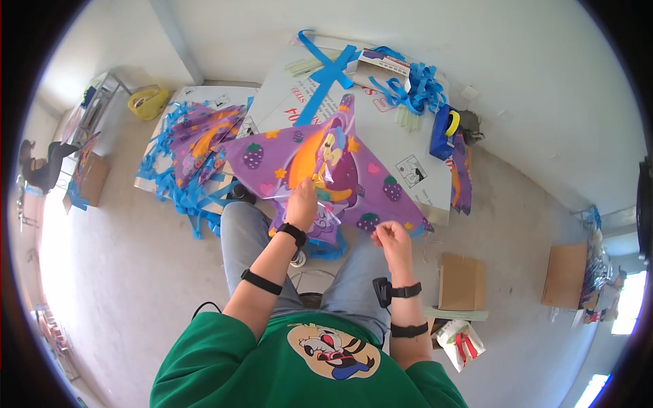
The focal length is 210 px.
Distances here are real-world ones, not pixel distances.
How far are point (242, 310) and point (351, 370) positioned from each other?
0.222m

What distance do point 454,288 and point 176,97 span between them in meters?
2.199

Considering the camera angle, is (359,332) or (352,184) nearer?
(359,332)

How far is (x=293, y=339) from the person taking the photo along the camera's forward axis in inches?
10.59

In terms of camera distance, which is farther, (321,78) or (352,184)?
(321,78)

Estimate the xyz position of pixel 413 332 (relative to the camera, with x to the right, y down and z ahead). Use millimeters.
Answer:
(165, 255, 354)

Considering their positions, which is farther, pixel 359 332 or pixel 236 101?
pixel 236 101

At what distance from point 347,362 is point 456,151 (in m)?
1.163

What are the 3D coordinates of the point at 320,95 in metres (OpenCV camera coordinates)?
(-0.051, -0.419, 0.691)

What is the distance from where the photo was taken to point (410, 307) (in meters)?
0.383

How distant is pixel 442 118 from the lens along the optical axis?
2.132 feet

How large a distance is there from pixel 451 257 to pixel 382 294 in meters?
0.860

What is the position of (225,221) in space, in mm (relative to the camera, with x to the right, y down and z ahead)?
(-316, 36, 552)

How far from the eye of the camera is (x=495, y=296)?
1041 millimetres

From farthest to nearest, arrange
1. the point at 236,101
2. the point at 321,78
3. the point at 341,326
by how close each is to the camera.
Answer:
1. the point at 236,101
2. the point at 321,78
3. the point at 341,326

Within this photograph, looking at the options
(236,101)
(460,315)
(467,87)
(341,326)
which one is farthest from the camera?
(236,101)

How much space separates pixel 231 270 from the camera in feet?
1.669

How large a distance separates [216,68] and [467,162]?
172.0cm

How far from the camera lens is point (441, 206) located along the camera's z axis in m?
0.672

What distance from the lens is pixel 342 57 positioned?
72.6 cm

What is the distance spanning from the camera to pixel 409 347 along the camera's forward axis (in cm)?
34.9

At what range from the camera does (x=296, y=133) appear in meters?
0.652

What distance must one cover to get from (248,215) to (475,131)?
140.1 centimetres
